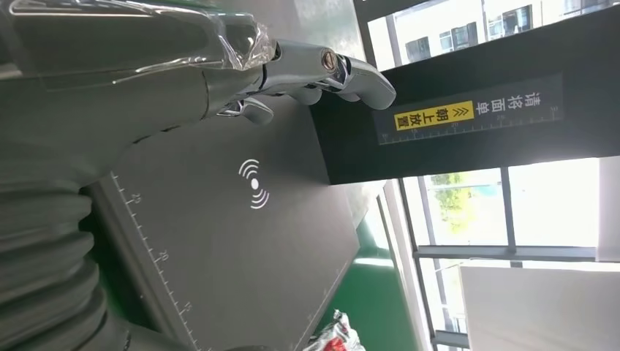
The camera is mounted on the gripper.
[request] Depth of pixel (89, 224) from the viewer?
[reply] About 212 millimeters.
[request] Estimate the camera's range to pixel (115, 276).
[reply] About 223 millimeters.
[request] Estimate, in the real 3D scene, the distance from pixel (115, 276) to pixel (89, 224).
[reply] About 42 millimeters.
